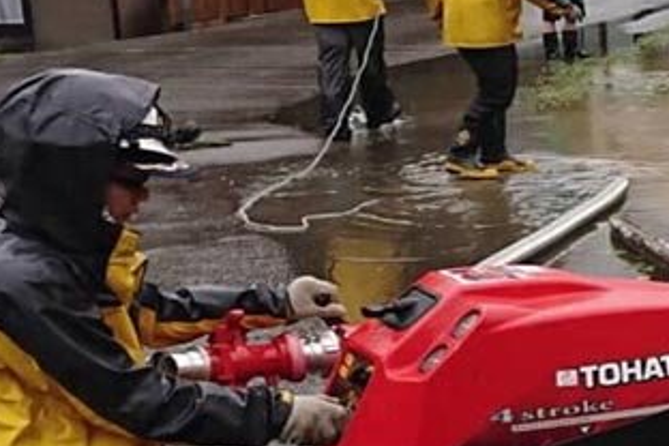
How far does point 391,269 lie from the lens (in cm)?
781

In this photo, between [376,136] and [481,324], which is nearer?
[481,324]

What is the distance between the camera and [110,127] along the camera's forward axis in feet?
10.9

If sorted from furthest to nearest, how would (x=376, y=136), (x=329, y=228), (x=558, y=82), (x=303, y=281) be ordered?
(x=558, y=82), (x=376, y=136), (x=329, y=228), (x=303, y=281)

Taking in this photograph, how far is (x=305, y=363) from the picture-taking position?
3.61 metres

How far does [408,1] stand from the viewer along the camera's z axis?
2633cm

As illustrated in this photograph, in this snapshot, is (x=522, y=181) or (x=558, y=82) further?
(x=558, y=82)

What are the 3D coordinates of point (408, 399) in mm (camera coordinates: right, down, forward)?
(140, 335, 3225)

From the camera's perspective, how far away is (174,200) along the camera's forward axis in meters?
9.97

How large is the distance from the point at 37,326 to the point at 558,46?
1414 centimetres

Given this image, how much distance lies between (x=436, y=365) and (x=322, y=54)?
886 centimetres

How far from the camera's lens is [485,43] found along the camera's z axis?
1003 cm

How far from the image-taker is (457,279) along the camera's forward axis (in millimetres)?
3445

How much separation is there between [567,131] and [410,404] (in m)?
8.67

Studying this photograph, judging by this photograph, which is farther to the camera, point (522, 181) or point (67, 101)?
point (522, 181)

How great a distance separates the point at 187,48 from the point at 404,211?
11.4m

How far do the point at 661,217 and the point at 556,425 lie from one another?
5.27 meters

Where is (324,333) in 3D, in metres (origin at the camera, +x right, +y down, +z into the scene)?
(-0.02, 0.25, 3.82)

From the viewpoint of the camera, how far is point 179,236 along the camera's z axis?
8879 millimetres

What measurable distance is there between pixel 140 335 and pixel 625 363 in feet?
3.72

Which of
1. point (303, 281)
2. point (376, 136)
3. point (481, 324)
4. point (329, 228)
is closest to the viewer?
point (481, 324)

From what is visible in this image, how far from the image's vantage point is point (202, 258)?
8.33 metres

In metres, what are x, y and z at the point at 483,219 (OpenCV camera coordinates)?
(0.77, -0.02, 8.75)
